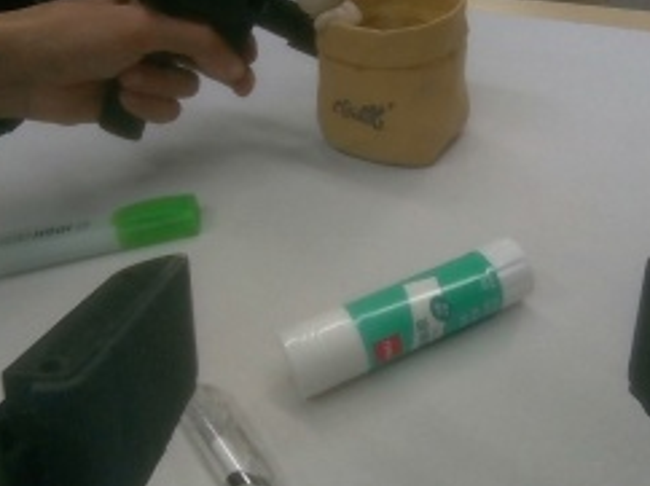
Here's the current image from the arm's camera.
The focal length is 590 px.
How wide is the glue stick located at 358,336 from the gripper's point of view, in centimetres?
approximately 2.3 cm
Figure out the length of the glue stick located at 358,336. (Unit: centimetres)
approximately 9.5 cm
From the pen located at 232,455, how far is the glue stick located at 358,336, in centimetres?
approximately 5.8 cm
